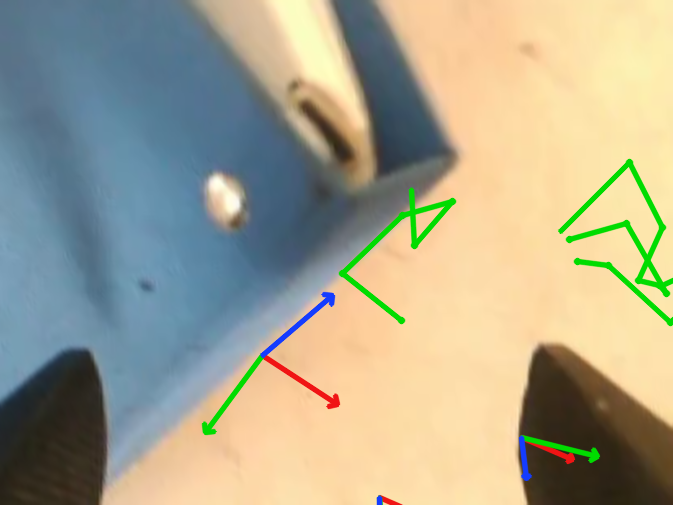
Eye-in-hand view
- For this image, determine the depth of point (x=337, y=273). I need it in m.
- About 0.184 metres.
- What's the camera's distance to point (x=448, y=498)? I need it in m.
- About 0.171 metres.
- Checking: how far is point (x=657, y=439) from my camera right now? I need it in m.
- About 0.094 metres.
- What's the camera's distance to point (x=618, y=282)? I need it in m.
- About 0.154 metres.
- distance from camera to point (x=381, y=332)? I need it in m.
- About 0.181 metres.
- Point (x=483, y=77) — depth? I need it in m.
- About 0.171 metres.
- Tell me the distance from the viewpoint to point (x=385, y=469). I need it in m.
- About 0.179 metres.
